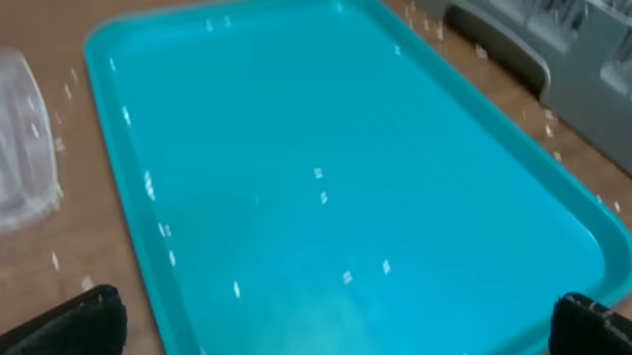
To be level with the teal tray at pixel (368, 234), the gripper must still advance 175 millimeters.
